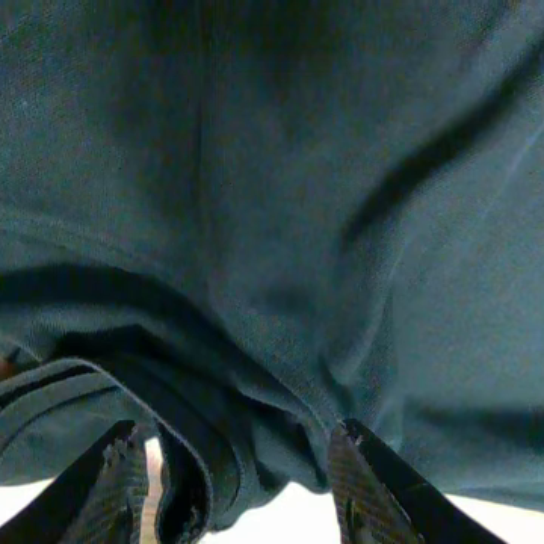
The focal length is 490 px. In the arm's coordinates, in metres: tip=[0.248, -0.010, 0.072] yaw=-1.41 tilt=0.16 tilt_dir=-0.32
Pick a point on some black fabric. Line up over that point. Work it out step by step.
Black fabric: pixel (345, 209)
Where the gripper would land: (219, 297)
Offset right in the picture: about 0.042 m
Offset up in the picture: about 0.031 m
Picture right, in the arm's axes = (cos(yaw), sin(yaw)) = (cos(-1.41), sin(-1.41)) = (0.160, -0.987)
Picture up, in the arm's axes = (-sin(yaw), cos(yaw)) = (0.987, 0.160)
Move = offset right * picture right + offset up * picture up = 0.042 * (0.160, -0.987) + 0.031 * (0.987, 0.160) = (0.037, -0.036) m
New position = tip + move = (0.248, -0.010) + (0.037, -0.036) = (0.285, -0.046) m
Distance to move = sqrt(0.037^2 + (-0.036)^2) = 0.052 m
Lined up before the move (within 0.02 m)? 0.052 >= 0.02, so no
